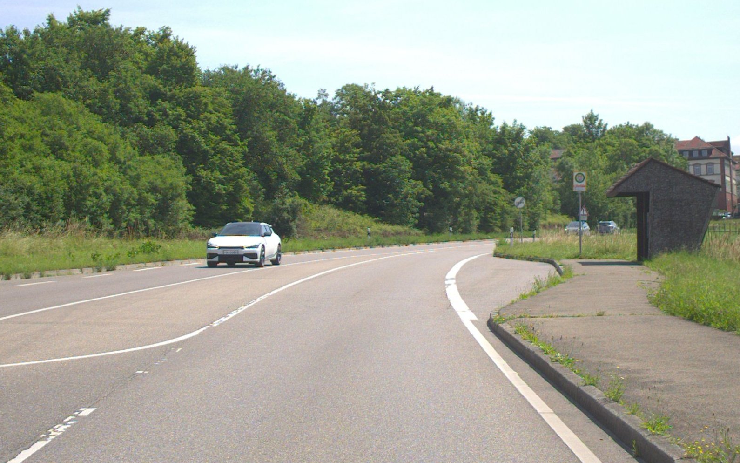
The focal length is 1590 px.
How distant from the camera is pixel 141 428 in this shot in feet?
38.0

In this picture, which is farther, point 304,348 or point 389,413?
point 304,348

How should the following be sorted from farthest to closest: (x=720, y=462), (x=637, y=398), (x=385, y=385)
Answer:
(x=385, y=385) → (x=637, y=398) → (x=720, y=462)

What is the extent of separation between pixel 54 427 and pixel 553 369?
5.62 m

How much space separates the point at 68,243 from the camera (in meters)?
55.7

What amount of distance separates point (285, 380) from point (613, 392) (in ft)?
11.9

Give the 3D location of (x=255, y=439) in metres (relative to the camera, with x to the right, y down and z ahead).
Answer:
(-0.80, 1.44, 11.08)

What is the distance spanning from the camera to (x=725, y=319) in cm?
1944

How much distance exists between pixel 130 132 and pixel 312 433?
213 ft

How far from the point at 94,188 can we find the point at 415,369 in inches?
2118

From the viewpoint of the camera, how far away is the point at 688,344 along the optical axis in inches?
659

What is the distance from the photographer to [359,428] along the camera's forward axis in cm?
1163

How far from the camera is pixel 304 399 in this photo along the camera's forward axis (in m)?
13.5

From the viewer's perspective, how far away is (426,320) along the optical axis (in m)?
24.2

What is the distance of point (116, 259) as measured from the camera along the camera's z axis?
50.7 m

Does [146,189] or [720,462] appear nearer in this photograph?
[720,462]

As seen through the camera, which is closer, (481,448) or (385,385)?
(481,448)

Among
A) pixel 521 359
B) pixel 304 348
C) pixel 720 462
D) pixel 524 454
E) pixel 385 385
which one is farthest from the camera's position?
pixel 304 348

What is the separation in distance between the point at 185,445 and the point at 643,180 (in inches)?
1474

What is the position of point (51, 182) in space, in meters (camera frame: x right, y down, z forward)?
(-13.10, -2.00, 65.49)

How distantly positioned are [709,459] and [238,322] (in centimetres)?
1539

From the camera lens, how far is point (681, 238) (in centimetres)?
4692

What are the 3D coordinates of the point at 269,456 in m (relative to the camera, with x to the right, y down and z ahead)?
(-0.65, 1.44, 10.28)
